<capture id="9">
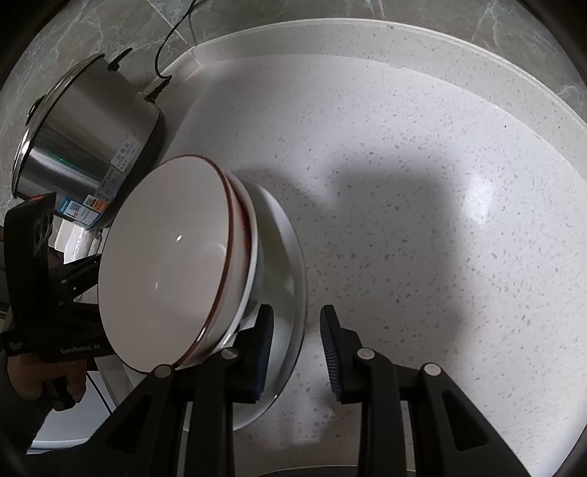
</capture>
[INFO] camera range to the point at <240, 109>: 241 millimetres
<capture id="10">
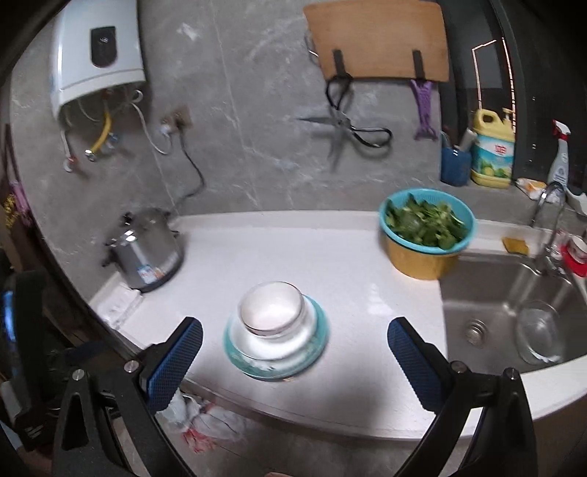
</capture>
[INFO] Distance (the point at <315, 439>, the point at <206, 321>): 882 millimetres
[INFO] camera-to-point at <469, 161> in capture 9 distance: 134 millimetres
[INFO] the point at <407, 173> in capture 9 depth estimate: 151 millimetres
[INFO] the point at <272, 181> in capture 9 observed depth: 188 millimetres
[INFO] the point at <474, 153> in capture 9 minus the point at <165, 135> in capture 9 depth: -162 millimetres
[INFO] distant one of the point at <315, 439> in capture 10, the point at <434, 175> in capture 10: The point at <315, 439> in capture 10
